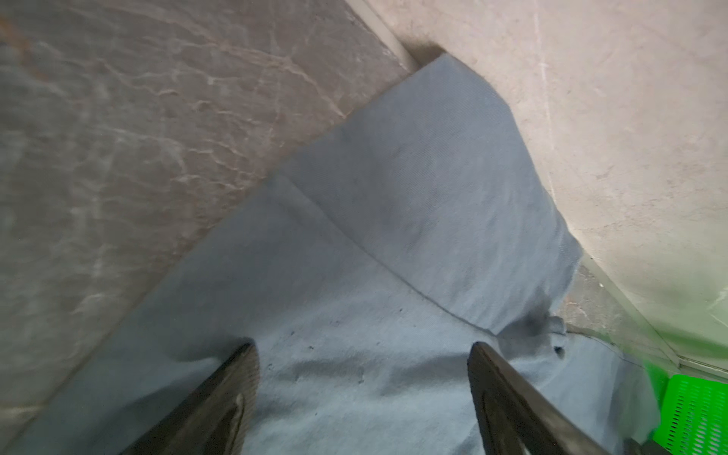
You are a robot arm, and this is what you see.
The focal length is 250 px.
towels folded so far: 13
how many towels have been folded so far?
13 towels

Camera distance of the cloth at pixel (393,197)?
4.8 inches

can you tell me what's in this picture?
two dark gripper fingers are over a gray-blue cloth lying on a dark marbled surface next to a pale beige one, with part of a bright green perforated basket in the bottom right corner.

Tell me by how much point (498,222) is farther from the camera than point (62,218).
3.6 inches

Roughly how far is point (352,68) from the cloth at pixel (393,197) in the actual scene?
2.2 inches

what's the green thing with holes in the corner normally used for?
holding or storing things

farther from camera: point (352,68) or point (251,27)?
point (352,68)

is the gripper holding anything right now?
no, nothing between its fingers

